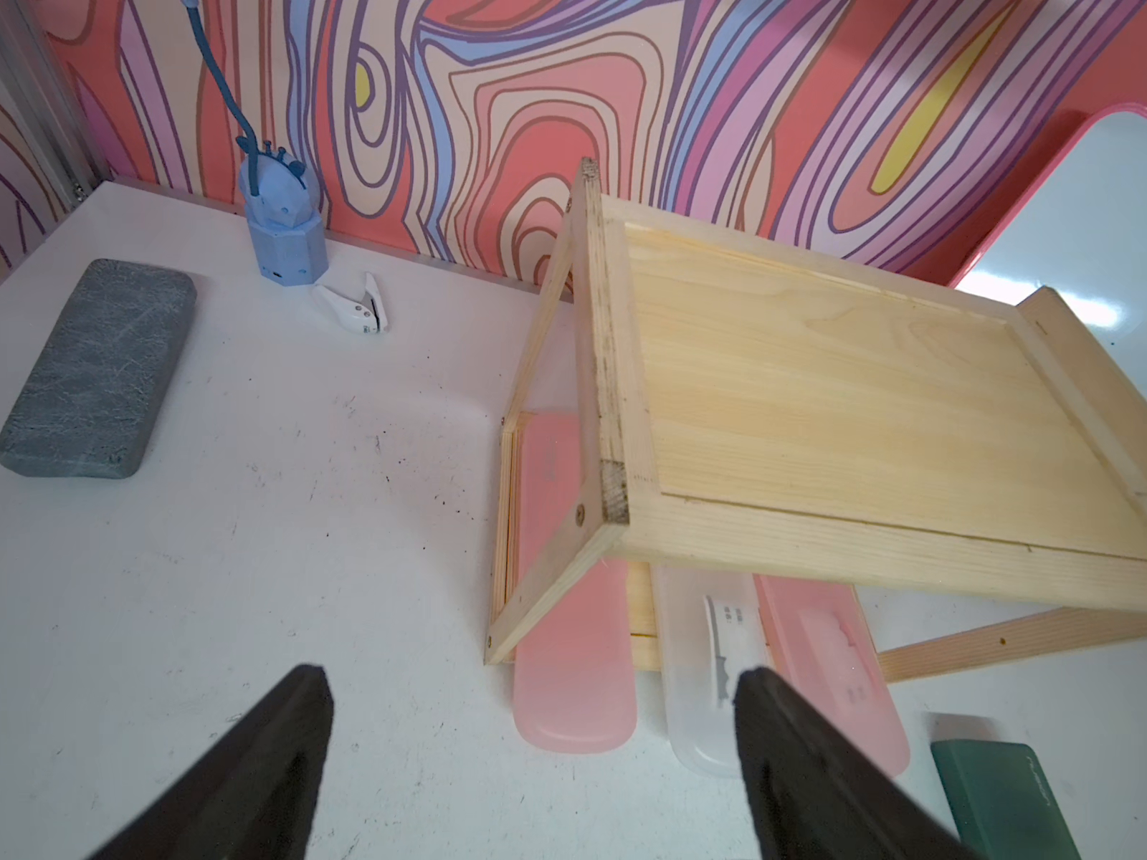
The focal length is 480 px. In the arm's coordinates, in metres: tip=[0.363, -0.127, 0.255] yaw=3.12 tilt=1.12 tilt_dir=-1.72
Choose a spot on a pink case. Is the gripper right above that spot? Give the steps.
Pink case: at (575, 670)
Spot straight below the gripper: (432, 765)
Error right in the image ~ 0.078 m
Error up in the image ~ 0.045 m
Image right, in the arm's axes = (cos(yaw), sin(yaw)) = (cos(3.12), sin(3.12)) = (-1.000, 0.022)
Image up, in the arm's axes = (-sin(yaw), cos(yaw)) = (-0.022, -1.000)
Move = error right * image right + error up * image up = 0.078 * (-1.000, 0.022) + 0.045 * (-0.022, -1.000) = (-0.079, -0.043) m
Target = tip + move = (0.363, -0.127) + (-0.079, -0.043) = (0.284, -0.170) m
Distance to move = sqrt((-0.079)**2 + (-0.043)**2) = 0.090 m
Lined up (within 0.02 m)? 0.090 >= 0.02, so no
